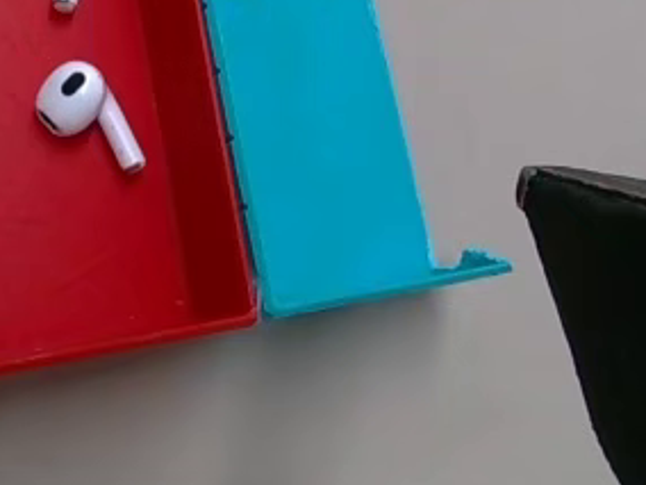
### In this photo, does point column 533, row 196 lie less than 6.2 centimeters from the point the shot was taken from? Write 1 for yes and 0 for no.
0

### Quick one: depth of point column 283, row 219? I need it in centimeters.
23.2

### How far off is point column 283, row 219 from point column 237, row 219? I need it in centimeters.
3.6

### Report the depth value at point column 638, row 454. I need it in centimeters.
9.2

